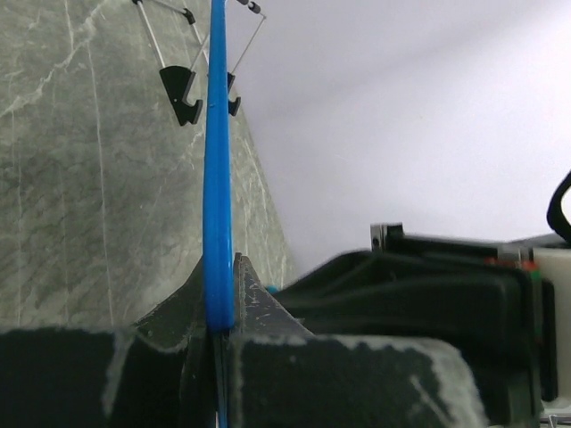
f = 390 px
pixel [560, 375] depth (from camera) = 15.8 cm
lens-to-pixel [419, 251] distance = 20.8 cm
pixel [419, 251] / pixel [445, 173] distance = 52.9 cm
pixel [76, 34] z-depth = 33.1 cm
